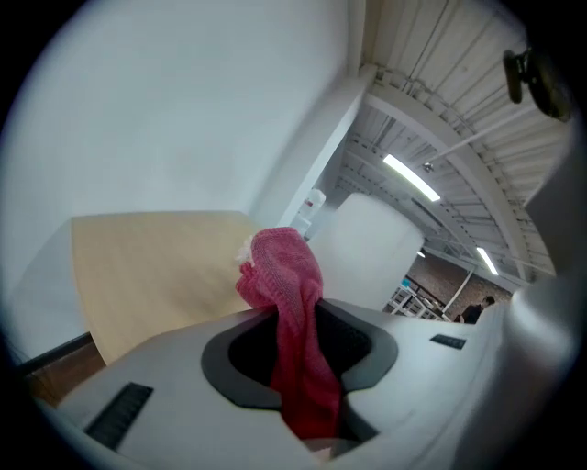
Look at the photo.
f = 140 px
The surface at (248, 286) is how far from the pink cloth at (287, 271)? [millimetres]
around 38 mm
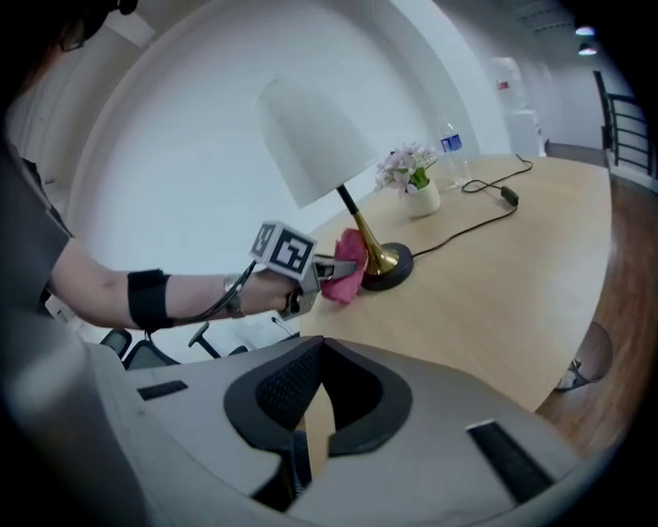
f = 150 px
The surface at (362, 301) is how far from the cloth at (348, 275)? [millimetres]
around 61 mm
